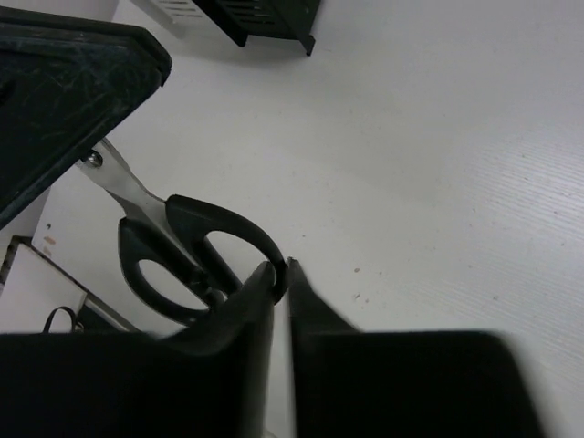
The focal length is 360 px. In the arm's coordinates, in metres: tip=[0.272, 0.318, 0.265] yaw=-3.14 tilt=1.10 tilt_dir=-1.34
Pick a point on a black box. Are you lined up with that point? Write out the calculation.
Black box: pixel (275, 18)
Spot straight below the gripper: (387, 276)
Error right in the picture ≈ -0.090 m
Error up in the picture ≈ 0.272 m
Picture right, in the arm's axes = (cos(yaw), sin(yaw)) = (cos(-3.14), sin(-3.14)) = (-1.000, -0.002)
Picture up, in the arm's axes = (-sin(yaw), cos(yaw)) = (0.002, -1.000)
Move = error right × picture right + error up × picture up = -0.090 × (-1.000, -0.002) + 0.272 × (0.002, -1.000) = (0.091, -0.272) m
Goal = tip + move = (0.272, 0.318) + (0.091, -0.272) = (0.363, 0.046) m
Length of the move = √(0.091² + (-0.272)²) = 0.287 m
Lined up (within 0.02 m)? 0.287 ≥ 0.02, so no
